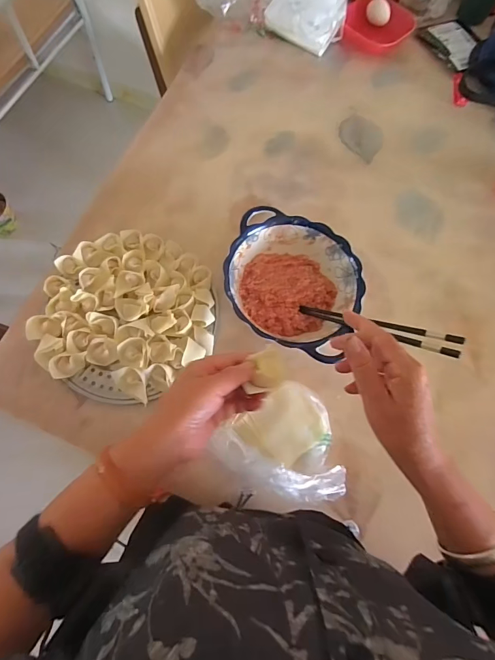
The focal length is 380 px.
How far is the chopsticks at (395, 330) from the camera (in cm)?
50.2
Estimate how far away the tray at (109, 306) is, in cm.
58.4
